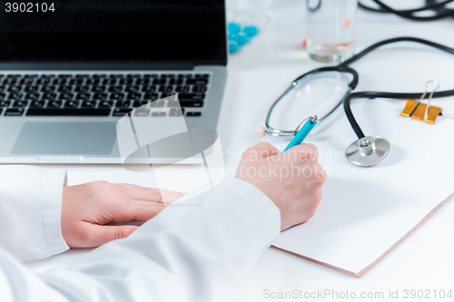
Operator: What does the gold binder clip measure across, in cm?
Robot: 4.0 centimetres
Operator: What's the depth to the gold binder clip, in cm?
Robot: 80.0 centimetres
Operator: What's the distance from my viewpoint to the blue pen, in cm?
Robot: 70.6 centimetres
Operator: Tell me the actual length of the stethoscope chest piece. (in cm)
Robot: 5.0 centimetres
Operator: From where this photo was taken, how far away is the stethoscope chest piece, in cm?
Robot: 74.4 centimetres
